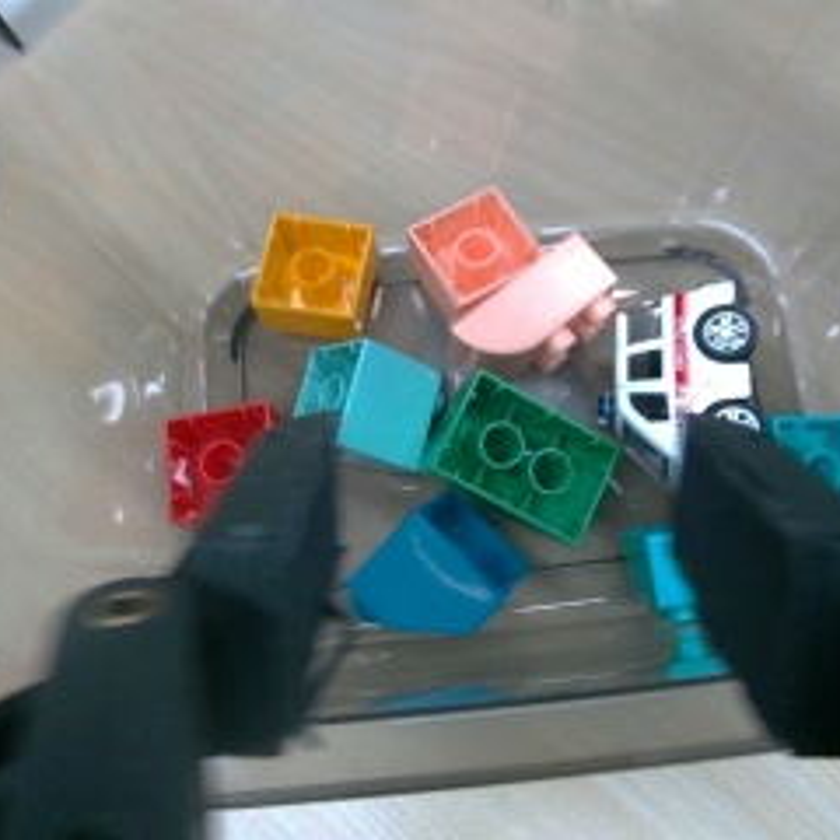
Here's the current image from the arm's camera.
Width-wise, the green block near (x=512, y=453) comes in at 3.0 cm.
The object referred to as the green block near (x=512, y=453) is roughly 4.9 cm long.
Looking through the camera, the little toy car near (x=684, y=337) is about 20.9 cm away.
